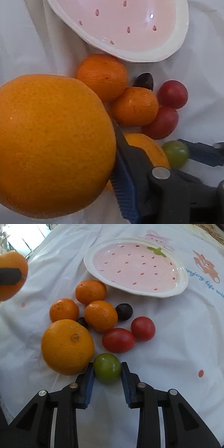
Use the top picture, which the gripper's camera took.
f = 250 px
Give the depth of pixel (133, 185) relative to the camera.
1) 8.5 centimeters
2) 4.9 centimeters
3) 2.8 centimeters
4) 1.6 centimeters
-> 1) 8.5 centimeters
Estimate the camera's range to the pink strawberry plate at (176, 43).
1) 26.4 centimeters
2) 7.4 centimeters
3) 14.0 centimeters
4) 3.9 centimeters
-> 1) 26.4 centimeters
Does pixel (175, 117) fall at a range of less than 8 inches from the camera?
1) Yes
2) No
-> 2) No
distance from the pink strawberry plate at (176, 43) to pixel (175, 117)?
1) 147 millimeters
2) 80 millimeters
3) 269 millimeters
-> 2) 80 millimeters
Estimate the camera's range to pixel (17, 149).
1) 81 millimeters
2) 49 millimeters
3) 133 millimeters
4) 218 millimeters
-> 1) 81 millimeters
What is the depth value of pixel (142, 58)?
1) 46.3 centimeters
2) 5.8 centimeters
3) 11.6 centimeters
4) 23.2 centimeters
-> 4) 23.2 centimeters
